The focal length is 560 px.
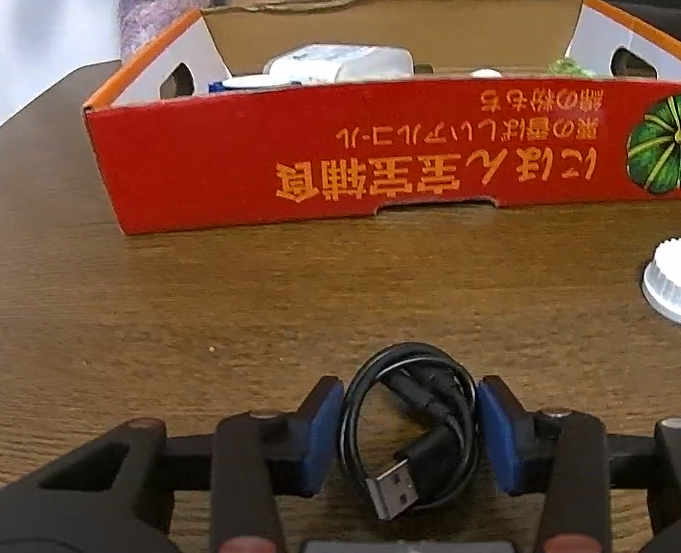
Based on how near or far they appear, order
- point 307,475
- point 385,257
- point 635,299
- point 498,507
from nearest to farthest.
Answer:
point 307,475 → point 498,507 → point 635,299 → point 385,257

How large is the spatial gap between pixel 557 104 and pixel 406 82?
0.070 m

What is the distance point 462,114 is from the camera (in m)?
0.232

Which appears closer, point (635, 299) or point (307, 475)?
point (307, 475)

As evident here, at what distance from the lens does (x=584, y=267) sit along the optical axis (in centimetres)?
22.7

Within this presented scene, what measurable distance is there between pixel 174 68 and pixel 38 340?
20.4 cm

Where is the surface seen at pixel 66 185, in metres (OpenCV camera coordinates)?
(-0.184, -0.057, 0.334)

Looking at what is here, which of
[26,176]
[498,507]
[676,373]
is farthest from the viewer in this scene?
[26,176]

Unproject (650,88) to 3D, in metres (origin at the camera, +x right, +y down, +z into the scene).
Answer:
(0.143, -0.088, 0.220)

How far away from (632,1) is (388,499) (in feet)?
1.626

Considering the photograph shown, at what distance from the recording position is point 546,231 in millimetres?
251

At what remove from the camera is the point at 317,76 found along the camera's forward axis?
0.332 meters

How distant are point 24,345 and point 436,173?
8.07 inches

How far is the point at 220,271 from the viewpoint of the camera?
9.73 inches

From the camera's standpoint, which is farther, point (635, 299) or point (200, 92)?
point (200, 92)

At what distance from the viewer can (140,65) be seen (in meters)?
0.292

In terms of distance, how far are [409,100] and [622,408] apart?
15.1 centimetres

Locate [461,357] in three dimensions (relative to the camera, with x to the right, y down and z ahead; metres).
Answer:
(0.043, 0.029, 0.194)

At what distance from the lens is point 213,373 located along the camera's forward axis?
199 mm

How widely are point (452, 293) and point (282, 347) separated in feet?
0.234

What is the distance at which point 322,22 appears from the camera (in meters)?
0.419

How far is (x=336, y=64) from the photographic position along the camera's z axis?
1.077 feet

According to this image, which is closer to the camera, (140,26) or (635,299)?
(635,299)
